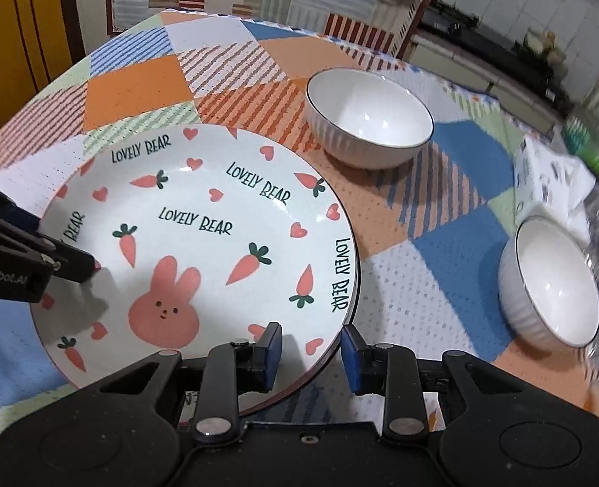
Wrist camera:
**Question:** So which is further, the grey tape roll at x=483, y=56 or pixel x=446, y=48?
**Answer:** I can't see the grey tape roll here.

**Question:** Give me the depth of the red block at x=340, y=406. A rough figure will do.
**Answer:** I don't see a red block.

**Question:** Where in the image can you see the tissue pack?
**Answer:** x=549, y=178

